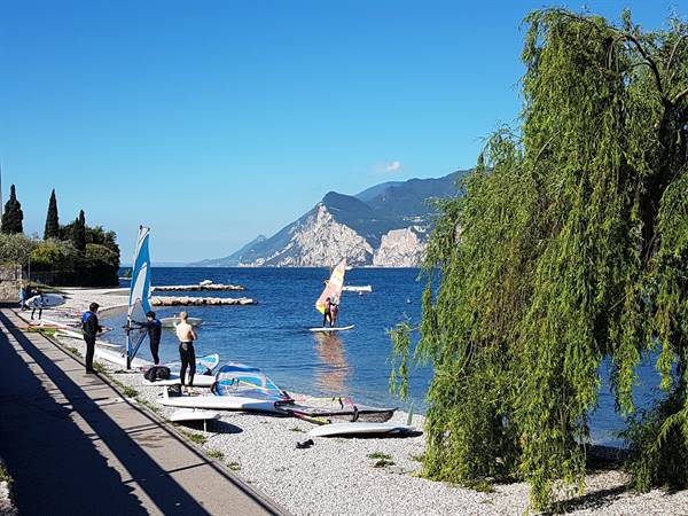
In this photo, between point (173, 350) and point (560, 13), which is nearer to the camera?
point (560, 13)

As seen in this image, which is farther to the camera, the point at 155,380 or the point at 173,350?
the point at 173,350

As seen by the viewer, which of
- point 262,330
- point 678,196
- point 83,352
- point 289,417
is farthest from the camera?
point 262,330

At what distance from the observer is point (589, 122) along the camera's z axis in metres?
7.81

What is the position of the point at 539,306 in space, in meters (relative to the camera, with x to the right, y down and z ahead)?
(2.10, 0.52, 7.93)

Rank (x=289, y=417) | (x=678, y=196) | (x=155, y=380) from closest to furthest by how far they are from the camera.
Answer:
(x=678, y=196), (x=289, y=417), (x=155, y=380)

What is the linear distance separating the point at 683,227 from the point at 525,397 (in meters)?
2.47

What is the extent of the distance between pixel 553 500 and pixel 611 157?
3.78 m

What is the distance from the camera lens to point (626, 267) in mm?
7633

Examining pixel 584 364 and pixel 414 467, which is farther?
pixel 414 467

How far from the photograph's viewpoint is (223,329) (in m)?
45.1

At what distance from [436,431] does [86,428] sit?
18.0ft

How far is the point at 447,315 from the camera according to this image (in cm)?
995

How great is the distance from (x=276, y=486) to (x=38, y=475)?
283cm

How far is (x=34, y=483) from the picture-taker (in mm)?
8422

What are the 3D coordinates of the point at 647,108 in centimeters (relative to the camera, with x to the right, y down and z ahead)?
(336, -166, 816)

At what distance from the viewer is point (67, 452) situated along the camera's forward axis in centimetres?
991

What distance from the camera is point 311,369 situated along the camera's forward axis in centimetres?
2628

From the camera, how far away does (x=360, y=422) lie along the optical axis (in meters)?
13.3

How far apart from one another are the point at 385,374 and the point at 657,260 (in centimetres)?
1780

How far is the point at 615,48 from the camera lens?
8.01 meters

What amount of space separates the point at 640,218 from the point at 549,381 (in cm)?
202

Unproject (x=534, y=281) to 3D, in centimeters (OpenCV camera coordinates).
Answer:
(213, 26, 824)
